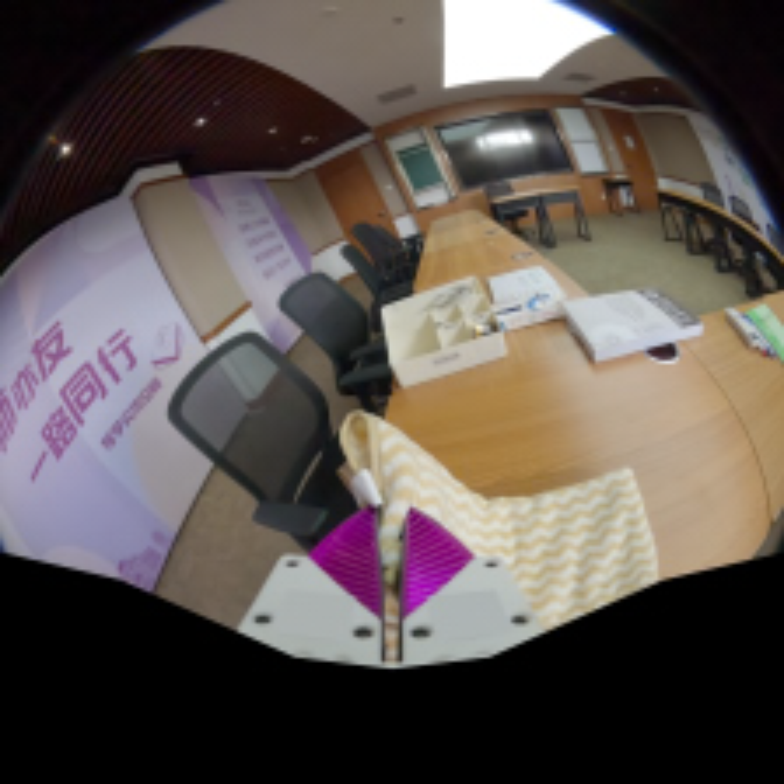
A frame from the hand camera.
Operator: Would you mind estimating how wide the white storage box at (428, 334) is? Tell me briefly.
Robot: The breadth of the white storage box at (428, 334) is about 22.0 cm.
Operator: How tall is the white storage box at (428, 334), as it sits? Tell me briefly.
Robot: The white storage box at (428, 334) stands 10.7 cm high.
